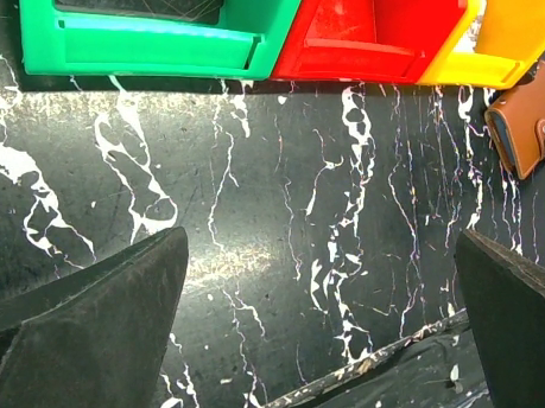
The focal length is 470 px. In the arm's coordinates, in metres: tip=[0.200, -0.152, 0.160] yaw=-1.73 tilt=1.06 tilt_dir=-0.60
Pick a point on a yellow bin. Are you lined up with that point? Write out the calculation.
Yellow bin: at (523, 20)
Going straight down, the gripper lands at: (169, 221)
Error right in the picture ≈ 0.267 m
Error up in the picture ≈ 0.161 m
Picture right, in the arm's axes = (cos(yaw), sin(yaw)) = (cos(-1.73), sin(-1.73)) = (-0.159, -0.987)
Picture up, in the arm's axes = (-sin(yaw), cos(yaw)) = (0.987, -0.159)
Move = error right * picture right + error up * picture up = 0.267 * (-0.159, -0.987) + 0.161 * (0.987, -0.159) = (0.116, -0.289) m
Target = tip + move = (0.200, -0.152) + (0.116, -0.289) = (0.316, -0.441) m
Distance to move = sqrt(0.116^2 + (-0.289)^2) = 0.311 m
Lined up (within 0.02 m)? 0.311 >= 0.02, so no
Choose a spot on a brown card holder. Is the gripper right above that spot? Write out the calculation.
Brown card holder: at (528, 112)
Going straight down, the gripper lands at: (169, 221)
Error right in the picture ≈ 0.334 m
Error up in the picture ≈ 0.098 m
Picture right, in the arm's axes = (cos(yaw), sin(yaw)) = (cos(-1.73), sin(-1.73)) = (-0.159, -0.987)
Picture up, in the arm's axes = (-sin(yaw), cos(yaw)) = (0.987, -0.159)
Move = error right * picture right + error up * picture up = 0.334 * (-0.159, -0.987) + 0.098 * (0.987, -0.159) = (0.044, -0.345) m
Target = tip + move = (0.200, -0.152) + (0.044, -0.345) = (0.244, -0.497) m
Distance to move = sqrt(0.044^2 + (-0.345)^2) = 0.348 m
Lined up (within 0.02 m)? 0.348 >= 0.02, so no
